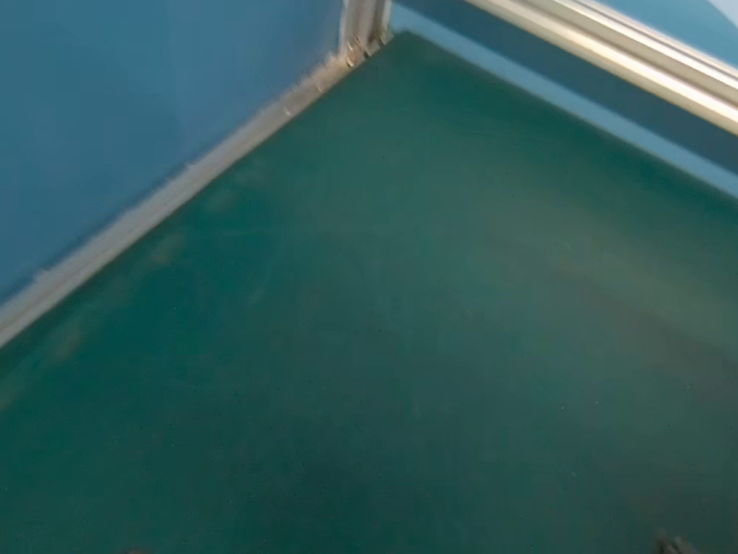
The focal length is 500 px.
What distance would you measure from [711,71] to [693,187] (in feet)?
0.259

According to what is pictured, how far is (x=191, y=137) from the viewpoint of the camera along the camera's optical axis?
349mm

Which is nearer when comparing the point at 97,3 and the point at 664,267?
the point at 97,3

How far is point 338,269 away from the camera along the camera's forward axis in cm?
27.5

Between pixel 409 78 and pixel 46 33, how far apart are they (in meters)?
0.225

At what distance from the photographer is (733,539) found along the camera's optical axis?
0.743ft

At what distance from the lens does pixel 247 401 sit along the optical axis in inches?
9.00

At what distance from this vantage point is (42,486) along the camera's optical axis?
0.201 meters

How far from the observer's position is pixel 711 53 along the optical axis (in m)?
0.362

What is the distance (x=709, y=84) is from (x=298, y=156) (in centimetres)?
29.9

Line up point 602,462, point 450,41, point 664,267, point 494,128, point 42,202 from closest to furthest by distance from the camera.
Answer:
point 602,462 < point 42,202 < point 664,267 < point 494,128 < point 450,41

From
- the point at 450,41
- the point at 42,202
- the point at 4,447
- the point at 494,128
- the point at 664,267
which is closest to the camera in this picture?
the point at 4,447

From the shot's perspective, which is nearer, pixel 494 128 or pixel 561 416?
pixel 561 416

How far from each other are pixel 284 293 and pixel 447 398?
0.096m

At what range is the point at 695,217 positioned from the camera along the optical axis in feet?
1.127

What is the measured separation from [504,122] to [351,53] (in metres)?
0.162

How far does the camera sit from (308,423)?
228 millimetres

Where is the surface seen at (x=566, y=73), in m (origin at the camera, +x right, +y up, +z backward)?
(0.167, 0.159, -0.399)

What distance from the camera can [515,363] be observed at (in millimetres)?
258

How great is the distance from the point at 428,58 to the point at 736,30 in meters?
0.233

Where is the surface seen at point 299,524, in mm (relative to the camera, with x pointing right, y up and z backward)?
(-26, -92, -205)

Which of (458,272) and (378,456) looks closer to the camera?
(378,456)

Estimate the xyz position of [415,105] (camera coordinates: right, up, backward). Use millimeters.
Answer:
(35, 116, -356)
